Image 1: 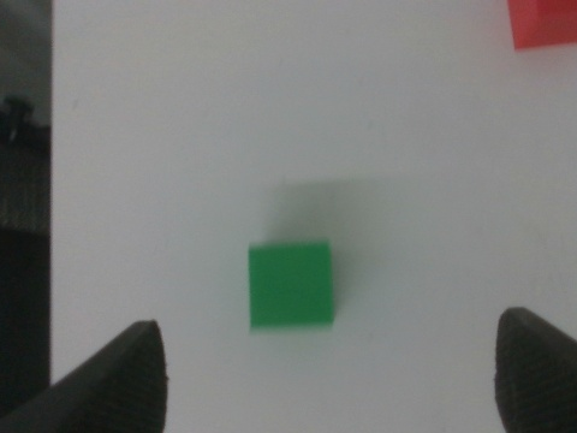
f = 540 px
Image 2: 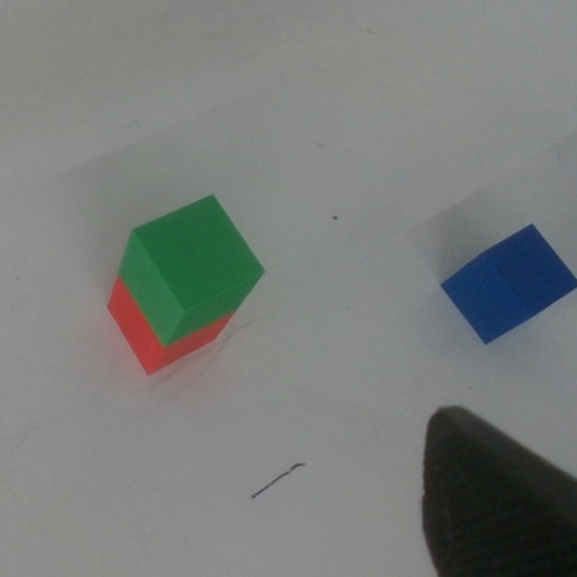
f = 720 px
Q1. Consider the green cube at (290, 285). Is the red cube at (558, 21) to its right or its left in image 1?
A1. right

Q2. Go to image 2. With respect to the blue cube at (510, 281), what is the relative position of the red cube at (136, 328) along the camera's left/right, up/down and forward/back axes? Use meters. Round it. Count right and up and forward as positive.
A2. (-0.23, -0.03, -0.04)

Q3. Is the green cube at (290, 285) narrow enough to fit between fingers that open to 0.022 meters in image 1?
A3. no

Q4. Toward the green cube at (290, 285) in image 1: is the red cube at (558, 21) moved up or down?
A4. down

